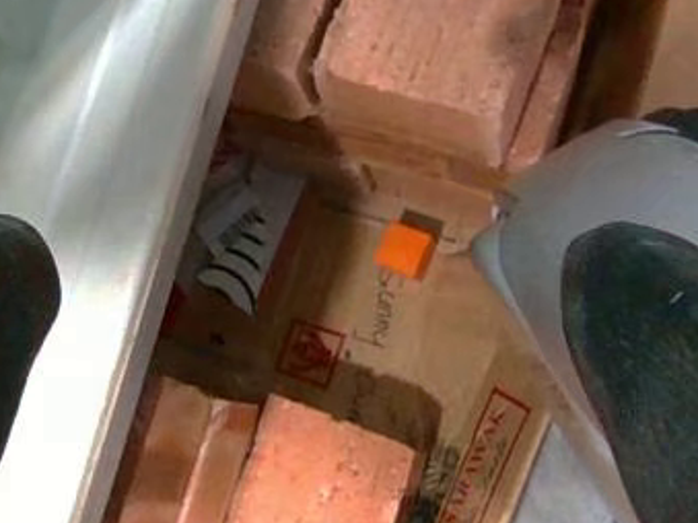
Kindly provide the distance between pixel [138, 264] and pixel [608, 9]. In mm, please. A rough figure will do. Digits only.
367
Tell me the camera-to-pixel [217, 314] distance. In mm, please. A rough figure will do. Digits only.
601
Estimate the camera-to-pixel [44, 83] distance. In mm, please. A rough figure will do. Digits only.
365
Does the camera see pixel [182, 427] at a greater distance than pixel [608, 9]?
No.
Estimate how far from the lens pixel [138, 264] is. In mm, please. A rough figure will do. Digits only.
337
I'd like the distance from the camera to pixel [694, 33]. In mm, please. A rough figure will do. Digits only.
510
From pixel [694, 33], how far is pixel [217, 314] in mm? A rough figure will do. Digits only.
357
